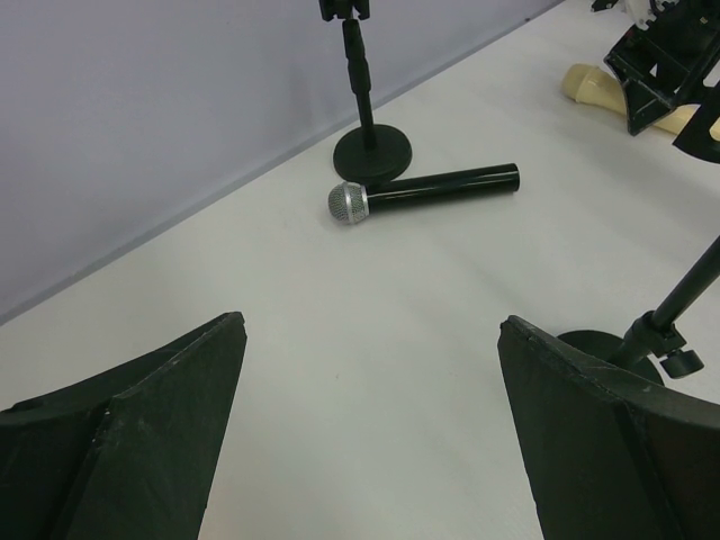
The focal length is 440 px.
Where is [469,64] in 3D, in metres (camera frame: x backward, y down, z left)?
(-0.707, -0.334, -0.168)

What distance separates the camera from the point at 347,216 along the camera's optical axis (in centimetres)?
52.7

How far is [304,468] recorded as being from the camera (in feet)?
1.317

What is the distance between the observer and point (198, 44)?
502 millimetres

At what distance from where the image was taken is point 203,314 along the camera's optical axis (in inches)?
20.06

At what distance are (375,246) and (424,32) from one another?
1.256ft

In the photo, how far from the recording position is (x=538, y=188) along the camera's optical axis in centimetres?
54.5

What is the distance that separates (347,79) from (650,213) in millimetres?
444

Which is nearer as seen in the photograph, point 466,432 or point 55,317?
point 466,432

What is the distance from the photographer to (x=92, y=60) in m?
0.452

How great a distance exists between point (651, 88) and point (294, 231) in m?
0.451

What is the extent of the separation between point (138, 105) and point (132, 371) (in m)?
0.511

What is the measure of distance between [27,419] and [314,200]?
21.10 inches

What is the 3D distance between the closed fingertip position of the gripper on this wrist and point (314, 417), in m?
0.308

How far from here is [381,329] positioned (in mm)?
469

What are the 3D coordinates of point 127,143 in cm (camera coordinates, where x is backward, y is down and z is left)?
(-52.6, -15.4, 28.7)

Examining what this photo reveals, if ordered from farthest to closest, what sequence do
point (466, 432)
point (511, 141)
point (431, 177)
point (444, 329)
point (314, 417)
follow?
point (511, 141), point (431, 177), point (444, 329), point (314, 417), point (466, 432)

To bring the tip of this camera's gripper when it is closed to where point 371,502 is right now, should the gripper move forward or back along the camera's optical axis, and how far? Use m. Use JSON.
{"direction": "forward", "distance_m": 0.229}

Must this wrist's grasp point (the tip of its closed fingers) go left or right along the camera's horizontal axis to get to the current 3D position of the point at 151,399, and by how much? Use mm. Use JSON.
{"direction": "left", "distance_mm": 45}

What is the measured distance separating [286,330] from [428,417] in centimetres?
17.9

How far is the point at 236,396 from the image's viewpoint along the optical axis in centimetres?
44.9

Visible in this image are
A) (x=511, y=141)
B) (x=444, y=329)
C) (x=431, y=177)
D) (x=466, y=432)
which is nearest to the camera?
(x=466, y=432)

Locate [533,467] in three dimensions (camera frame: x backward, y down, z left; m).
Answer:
(-0.116, 0.053, -0.045)

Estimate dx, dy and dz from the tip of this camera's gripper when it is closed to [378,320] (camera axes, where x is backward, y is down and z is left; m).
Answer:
(-0.326, 0.034, -0.013)

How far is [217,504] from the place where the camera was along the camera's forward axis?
0.394 meters

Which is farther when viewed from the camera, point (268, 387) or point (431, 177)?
point (431, 177)

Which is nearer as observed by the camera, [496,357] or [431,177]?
[496,357]
